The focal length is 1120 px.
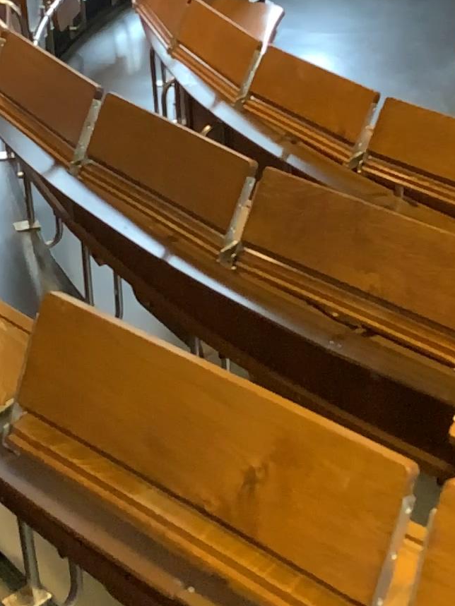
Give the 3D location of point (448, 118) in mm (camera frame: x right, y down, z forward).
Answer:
(578, -485, 2915)

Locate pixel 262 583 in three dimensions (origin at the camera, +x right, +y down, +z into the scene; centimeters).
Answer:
(4, 31, 128)

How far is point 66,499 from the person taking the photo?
1516 mm

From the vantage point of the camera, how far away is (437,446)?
7.10 ft

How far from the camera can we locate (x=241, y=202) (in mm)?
2306

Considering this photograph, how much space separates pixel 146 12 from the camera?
13.6 ft

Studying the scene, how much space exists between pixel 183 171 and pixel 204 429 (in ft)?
3.94

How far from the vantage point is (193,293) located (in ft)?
9.41

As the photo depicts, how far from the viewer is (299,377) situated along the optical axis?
2630 millimetres

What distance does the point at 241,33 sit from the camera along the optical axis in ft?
11.7

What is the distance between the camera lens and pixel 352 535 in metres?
1.19

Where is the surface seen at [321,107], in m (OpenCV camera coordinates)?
(0.27, -0.57, 3.23)

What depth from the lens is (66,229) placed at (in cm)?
345
